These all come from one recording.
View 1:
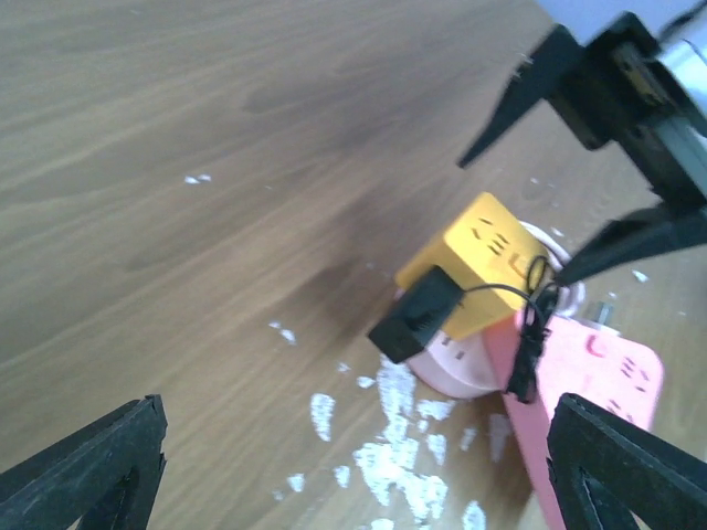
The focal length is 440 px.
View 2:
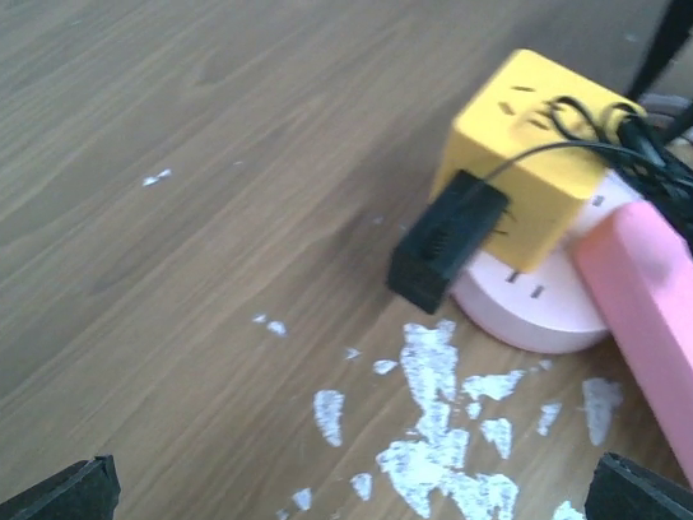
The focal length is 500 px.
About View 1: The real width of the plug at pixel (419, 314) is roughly 28 millimetres.
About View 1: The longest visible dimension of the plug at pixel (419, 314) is 58 millimetres.
